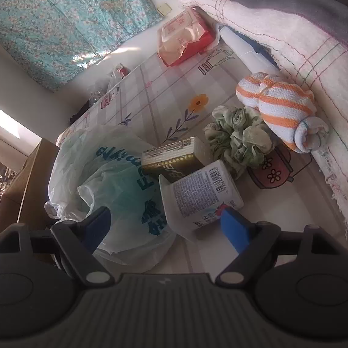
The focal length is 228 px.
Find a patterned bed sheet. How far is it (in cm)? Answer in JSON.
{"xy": [162, 100], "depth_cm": 41.9}
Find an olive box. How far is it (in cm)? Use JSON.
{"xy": [174, 158], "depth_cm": 23.1}
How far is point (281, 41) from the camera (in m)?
0.21
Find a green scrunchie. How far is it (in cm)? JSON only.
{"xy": [238, 137], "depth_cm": 21.1}
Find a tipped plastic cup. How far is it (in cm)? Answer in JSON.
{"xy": [201, 194], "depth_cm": 19.2}
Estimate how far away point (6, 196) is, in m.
0.55
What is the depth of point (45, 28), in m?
1.49
